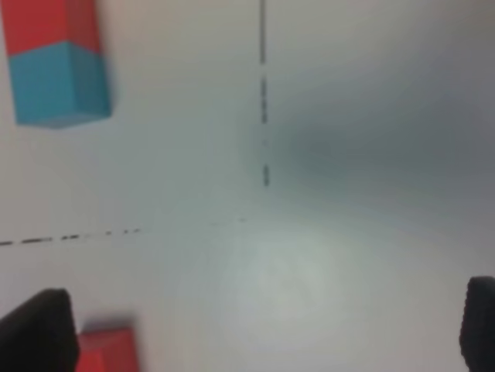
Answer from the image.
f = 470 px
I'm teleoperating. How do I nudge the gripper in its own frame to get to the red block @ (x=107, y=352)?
left by 8.9 centimeters; down by 14.1 centimeters; forward by 14.4 centimeters
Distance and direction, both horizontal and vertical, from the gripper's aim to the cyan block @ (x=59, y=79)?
left by 11.2 centimeters; up by 2.2 centimeters
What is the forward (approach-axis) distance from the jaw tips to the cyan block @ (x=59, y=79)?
19.6 centimeters
